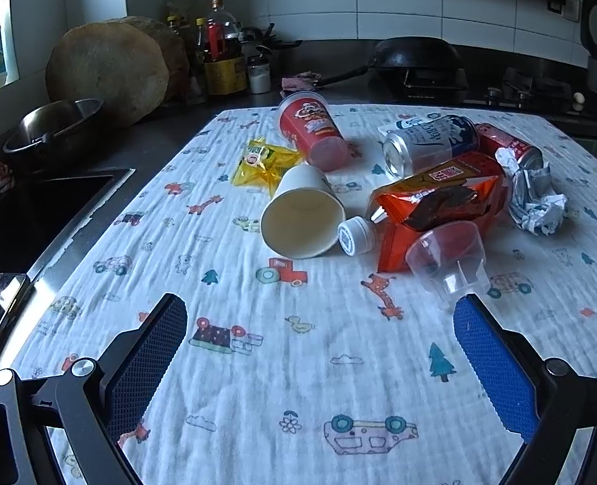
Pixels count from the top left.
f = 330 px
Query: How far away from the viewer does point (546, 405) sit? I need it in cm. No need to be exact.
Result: 5cm
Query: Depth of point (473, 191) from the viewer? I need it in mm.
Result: 223mm
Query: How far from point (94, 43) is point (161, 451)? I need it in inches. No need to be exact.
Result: 34in
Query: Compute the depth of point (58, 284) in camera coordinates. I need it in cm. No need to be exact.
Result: 31cm
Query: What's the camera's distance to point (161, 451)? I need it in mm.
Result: 168mm
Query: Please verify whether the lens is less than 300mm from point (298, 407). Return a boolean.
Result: True
